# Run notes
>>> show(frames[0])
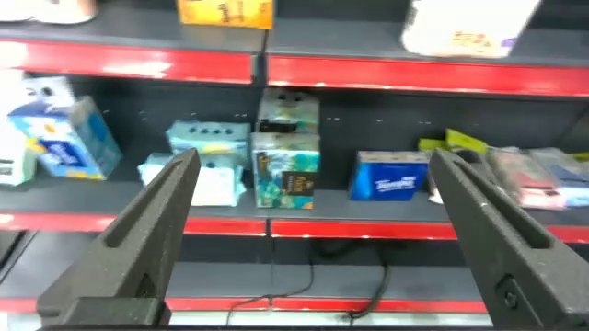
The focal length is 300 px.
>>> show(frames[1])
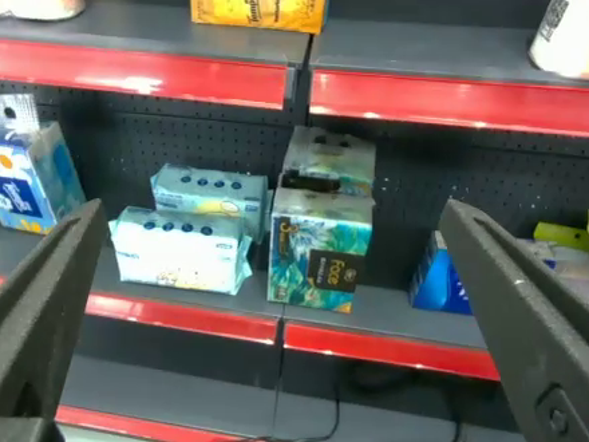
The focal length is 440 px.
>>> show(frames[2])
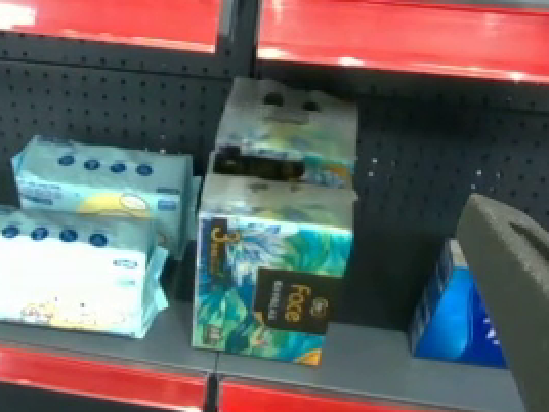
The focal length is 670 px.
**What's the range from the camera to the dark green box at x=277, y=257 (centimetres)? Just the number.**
60.6

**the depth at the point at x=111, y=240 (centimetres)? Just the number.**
66.5

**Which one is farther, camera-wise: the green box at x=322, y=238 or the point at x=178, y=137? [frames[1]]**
point at x=178, y=137

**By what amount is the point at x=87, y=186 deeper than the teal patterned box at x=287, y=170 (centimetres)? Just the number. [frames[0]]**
11.2

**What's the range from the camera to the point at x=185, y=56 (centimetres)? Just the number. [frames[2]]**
79.6

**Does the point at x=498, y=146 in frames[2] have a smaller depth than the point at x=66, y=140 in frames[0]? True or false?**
False.

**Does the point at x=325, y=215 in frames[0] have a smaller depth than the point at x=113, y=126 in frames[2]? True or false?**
True.

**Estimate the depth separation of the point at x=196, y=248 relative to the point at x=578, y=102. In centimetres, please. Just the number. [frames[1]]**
23.7

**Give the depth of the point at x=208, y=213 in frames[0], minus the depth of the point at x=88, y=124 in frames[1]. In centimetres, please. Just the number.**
-13.5

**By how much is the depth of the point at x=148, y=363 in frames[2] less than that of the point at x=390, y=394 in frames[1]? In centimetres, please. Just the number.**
33.3

